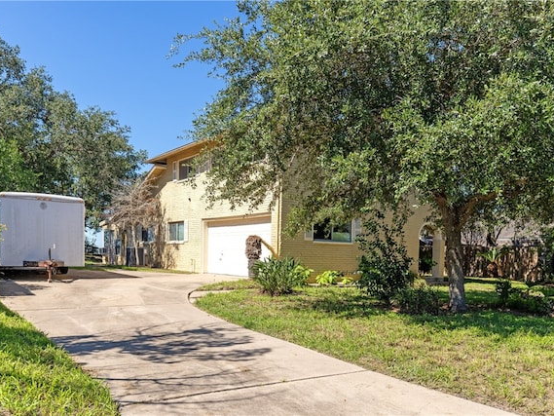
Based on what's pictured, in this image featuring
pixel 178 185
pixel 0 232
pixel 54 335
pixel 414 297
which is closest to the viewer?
pixel 54 335

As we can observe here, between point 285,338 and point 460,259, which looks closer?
point 285,338

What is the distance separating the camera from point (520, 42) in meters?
6.89

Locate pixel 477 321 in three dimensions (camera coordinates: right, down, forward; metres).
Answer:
(3.62, 2.06, 8.37)

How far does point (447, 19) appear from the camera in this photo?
23.9ft

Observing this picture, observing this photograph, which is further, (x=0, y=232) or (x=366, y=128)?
(x=0, y=232)

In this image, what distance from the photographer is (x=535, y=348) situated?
21.0 feet

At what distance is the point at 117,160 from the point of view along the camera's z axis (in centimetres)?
2709

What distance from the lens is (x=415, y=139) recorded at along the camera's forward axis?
6.65 m

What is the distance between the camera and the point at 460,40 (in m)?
7.51

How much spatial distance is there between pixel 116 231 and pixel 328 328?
25.7 metres

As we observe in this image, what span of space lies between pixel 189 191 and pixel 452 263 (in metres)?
14.4

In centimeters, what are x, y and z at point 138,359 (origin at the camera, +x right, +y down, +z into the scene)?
(-175, 191, 596)

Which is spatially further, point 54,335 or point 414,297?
point 414,297

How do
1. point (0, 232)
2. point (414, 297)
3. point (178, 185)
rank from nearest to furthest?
point (414, 297) → point (0, 232) → point (178, 185)

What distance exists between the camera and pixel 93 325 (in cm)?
810

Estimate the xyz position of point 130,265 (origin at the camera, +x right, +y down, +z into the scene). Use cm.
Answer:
(-863, 340, 2781)

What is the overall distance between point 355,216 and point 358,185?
164cm

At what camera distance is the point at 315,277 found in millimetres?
16650

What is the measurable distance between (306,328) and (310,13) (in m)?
5.21

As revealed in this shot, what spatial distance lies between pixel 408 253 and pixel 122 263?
18.6 m

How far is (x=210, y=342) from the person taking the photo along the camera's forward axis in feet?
22.9

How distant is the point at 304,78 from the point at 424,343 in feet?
14.6
